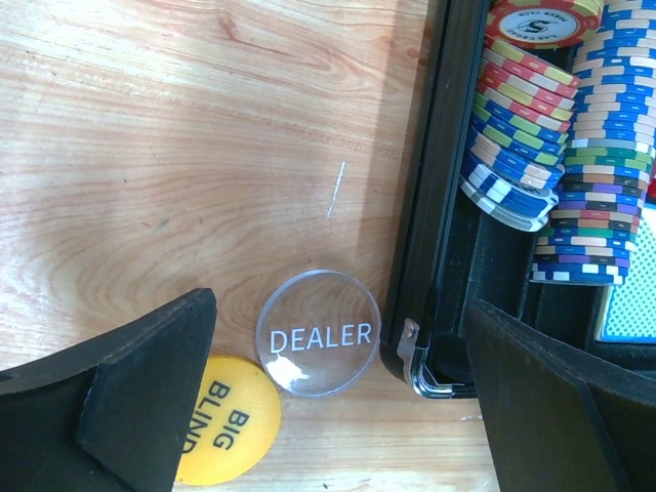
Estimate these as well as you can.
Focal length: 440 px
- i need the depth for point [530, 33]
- approx. 0.162 m
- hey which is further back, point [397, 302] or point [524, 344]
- point [397, 302]
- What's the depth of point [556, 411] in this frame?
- approx. 0.084 m
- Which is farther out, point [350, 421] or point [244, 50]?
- point [350, 421]
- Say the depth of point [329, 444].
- approx. 0.182 m
